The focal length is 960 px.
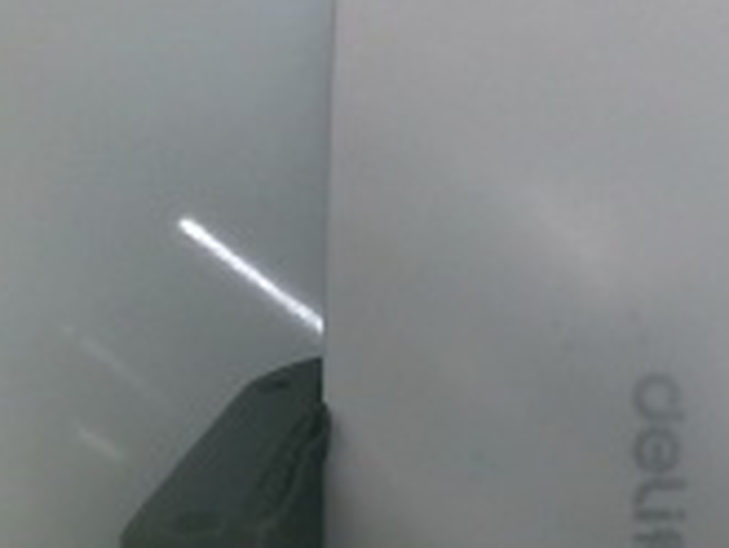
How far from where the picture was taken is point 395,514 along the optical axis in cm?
8.5

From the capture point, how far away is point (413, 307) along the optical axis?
87 millimetres

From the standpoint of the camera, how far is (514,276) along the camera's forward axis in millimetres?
86

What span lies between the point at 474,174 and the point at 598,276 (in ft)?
0.048

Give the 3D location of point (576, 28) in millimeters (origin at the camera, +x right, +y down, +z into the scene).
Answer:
(20, -22, 88)

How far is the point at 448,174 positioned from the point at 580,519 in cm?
3.3

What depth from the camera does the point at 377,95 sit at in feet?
0.299

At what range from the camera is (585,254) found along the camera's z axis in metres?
0.085

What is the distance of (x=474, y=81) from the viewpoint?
0.089m

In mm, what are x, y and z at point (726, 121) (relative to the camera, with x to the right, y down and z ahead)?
(33, -14, 84)

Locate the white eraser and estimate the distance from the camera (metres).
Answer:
(651, 382), 0.082 metres

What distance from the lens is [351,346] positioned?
0.088 meters

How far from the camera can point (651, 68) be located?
0.086m
